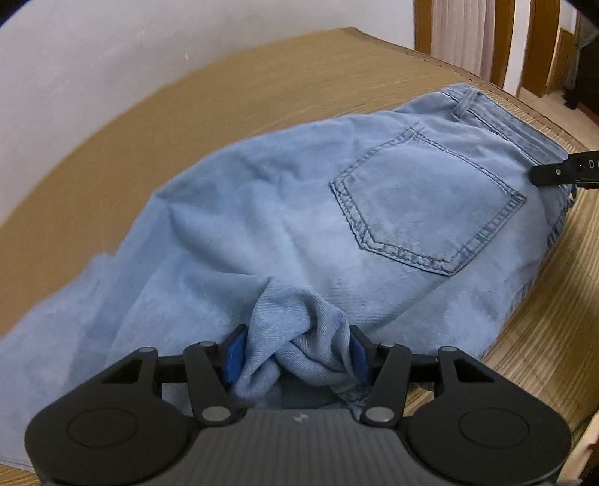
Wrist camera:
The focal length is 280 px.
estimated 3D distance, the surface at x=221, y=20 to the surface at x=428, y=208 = 62.0 cm
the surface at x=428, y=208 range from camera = 18.3 cm
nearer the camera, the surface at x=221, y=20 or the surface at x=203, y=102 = the surface at x=203, y=102
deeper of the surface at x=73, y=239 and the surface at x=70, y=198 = the surface at x=70, y=198
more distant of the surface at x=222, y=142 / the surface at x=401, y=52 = the surface at x=401, y=52
